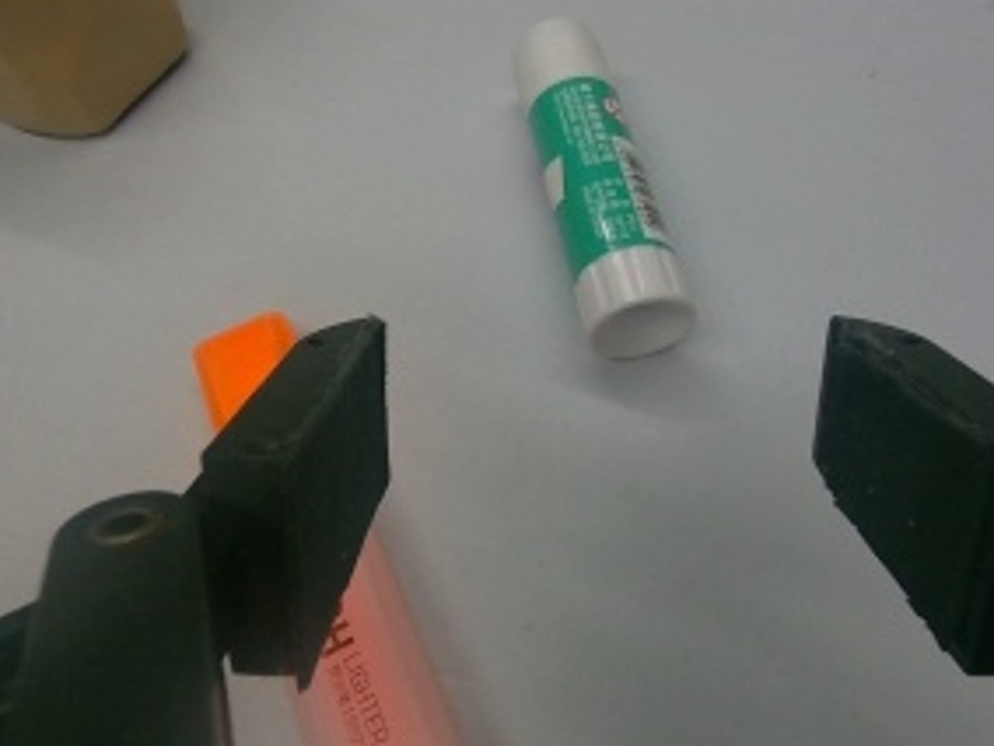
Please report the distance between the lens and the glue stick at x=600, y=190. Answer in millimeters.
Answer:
176 mm
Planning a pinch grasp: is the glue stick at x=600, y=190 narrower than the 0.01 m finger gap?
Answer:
no
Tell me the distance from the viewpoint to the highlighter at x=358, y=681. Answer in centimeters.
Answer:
13.4 cm
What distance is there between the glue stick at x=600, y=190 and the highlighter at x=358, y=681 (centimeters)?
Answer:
11.3 cm
